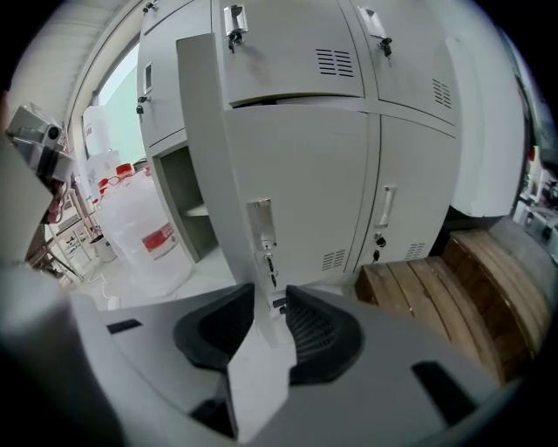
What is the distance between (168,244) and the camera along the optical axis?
0.42 meters

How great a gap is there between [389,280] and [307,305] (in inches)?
15.28

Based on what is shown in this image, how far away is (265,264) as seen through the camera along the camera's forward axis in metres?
0.31

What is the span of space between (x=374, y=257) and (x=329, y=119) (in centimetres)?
36.8

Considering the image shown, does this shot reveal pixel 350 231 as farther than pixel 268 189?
Yes

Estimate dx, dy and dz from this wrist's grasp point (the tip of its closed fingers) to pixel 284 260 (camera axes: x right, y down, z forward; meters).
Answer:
(0.028, 0.039, 0.206)

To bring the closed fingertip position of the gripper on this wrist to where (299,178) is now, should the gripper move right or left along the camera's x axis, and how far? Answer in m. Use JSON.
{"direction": "right", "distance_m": 0.048}

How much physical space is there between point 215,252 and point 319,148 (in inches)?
21.29

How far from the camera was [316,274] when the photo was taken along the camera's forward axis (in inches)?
14.29

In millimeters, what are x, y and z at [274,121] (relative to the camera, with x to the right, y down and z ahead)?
(-3, -153, 173)

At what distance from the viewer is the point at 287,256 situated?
307 millimetres

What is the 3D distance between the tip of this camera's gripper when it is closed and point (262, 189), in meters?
0.16

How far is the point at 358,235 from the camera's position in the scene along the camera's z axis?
1.000ft

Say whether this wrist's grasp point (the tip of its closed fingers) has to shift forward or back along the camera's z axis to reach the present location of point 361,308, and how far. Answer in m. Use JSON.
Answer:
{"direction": "back", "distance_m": 0.053}

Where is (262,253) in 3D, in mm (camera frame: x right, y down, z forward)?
(-30, 70, 294)

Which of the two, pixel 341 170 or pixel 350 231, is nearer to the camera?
pixel 341 170

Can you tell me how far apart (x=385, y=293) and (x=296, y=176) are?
0.36m

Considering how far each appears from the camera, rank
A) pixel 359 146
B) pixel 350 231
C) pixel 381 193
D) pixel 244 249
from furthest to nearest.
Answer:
pixel 350 231 > pixel 381 193 > pixel 359 146 > pixel 244 249

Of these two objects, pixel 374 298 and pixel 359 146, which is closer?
pixel 359 146

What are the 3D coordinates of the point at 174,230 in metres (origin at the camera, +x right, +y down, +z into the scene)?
(-0.368, 0.027, 0.412)

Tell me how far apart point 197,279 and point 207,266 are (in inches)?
3.27

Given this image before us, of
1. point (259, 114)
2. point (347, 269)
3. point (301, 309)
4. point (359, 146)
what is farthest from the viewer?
point (347, 269)

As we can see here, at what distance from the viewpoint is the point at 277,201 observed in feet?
0.78

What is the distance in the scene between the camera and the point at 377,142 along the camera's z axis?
198 mm

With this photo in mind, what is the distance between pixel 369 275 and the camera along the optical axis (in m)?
0.32

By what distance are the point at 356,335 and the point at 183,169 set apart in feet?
1.90

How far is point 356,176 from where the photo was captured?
0.23m
